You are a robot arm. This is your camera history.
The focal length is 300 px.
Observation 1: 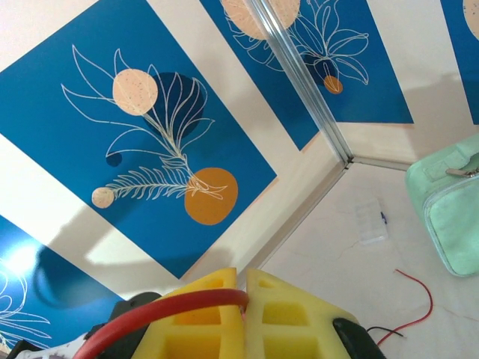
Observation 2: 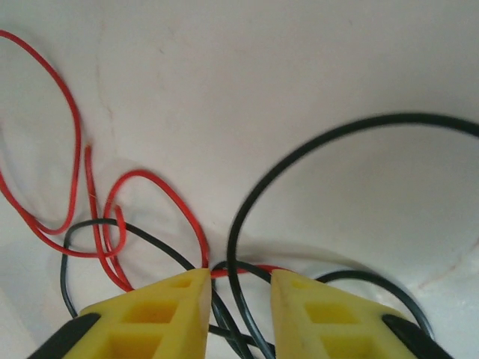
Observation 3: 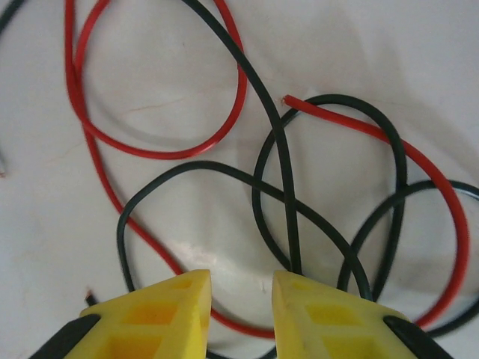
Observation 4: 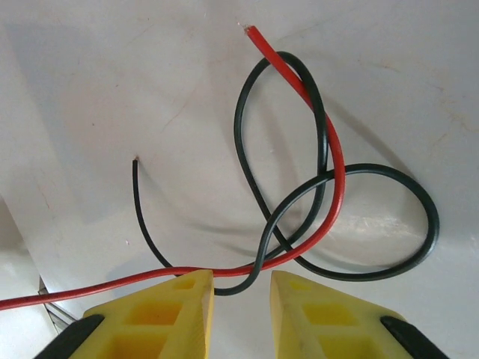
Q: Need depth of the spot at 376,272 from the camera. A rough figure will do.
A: 11 cm.
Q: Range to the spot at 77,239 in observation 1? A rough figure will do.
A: 68 cm.
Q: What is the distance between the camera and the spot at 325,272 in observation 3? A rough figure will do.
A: 11 cm.
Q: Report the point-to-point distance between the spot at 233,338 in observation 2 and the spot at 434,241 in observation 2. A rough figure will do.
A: 8 cm.
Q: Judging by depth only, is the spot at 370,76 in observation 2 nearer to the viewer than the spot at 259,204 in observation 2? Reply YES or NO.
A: YES.
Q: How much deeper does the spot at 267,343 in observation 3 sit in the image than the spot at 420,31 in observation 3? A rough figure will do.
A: 3 cm.
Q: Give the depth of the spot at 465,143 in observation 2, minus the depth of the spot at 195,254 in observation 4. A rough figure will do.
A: -11 cm.
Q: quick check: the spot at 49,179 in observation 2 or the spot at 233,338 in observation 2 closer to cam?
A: The spot at 233,338 in observation 2.
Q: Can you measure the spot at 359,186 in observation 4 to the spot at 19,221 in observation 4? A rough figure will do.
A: 53 cm.
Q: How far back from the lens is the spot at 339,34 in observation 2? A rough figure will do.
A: 9 cm.
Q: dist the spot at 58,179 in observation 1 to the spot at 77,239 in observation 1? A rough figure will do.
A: 14 cm.
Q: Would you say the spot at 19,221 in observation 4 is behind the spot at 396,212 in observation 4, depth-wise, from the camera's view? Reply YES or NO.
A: YES.
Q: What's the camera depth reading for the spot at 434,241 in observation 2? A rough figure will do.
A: 9 cm.
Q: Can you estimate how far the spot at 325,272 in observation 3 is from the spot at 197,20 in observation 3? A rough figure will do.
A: 10 cm.
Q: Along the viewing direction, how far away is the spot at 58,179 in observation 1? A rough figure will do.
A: 64 cm.
